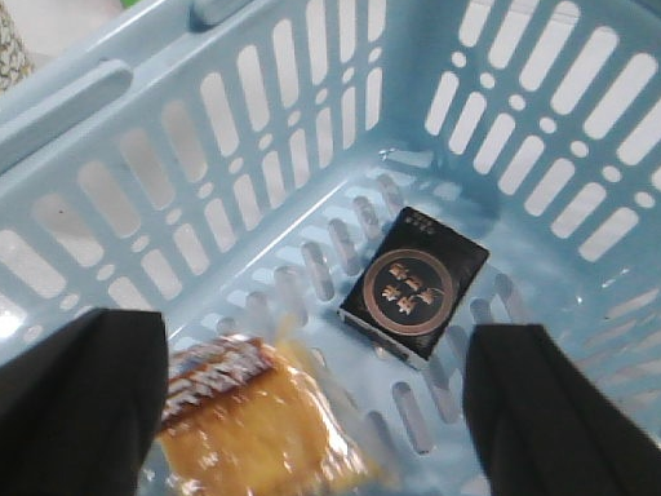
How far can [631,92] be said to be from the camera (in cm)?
26.5

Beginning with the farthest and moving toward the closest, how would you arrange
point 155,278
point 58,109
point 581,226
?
point 581,226 → point 155,278 → point 58,109

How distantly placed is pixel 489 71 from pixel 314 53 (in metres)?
0.09

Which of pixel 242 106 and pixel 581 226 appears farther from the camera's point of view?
pixel 581 226

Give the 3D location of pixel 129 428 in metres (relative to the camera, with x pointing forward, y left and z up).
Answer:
(0.091, 0.028, -0.025)

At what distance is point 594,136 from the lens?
0.29 metres

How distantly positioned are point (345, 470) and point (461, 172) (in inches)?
7.53

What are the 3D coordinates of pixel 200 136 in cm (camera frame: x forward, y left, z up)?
(26.6, 5.5, 4.7)

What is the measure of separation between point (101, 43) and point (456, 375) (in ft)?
0.79

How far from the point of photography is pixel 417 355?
1.068ft

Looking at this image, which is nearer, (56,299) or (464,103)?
(56,299)

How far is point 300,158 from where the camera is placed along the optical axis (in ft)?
1.13

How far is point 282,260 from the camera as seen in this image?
1.220ft

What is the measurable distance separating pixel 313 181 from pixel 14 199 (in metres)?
0.19

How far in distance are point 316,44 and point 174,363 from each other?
0.522 ft

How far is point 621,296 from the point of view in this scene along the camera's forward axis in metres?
0.33

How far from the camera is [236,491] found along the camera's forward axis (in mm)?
273

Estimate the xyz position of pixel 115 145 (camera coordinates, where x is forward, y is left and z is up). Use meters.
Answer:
(0.233, 0.079, 0.038)

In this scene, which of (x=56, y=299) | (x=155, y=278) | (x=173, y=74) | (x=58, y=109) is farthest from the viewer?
(x=155, y=278)

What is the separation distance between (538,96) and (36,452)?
0.921 feet

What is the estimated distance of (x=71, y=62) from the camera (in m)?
0.21

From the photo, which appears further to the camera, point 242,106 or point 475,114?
point 475,114

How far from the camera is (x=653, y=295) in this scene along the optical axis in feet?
0.98
